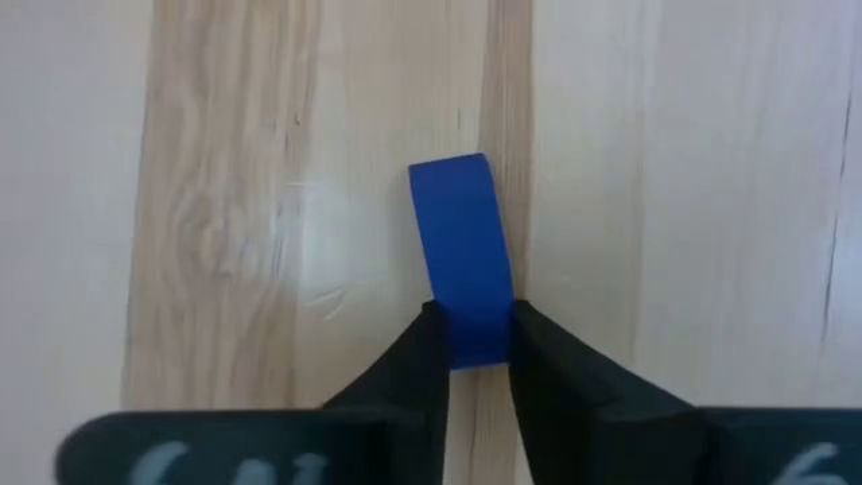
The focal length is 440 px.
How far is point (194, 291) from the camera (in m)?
0.11
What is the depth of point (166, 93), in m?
0.11
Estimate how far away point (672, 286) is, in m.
0.10
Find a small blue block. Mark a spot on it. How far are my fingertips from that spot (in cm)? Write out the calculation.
Where the fingertips would meet: pixel (475, 323), depth ≈ 11.0 cm
Small blue block: pixel (450, 182), depth ≈ 9.8 cm
Forward = object depth - fingertip depth = 9.8 - 11.0 = -1.2 cm
Right of the fingertips ≈ -0.7 cm
Down from the fingertips ≈ -3.3 cm
Distance = √(forward² + right² + down²) = √((-1.2)² + (-0.7)² + (-3.3)²) = 3.6 cm
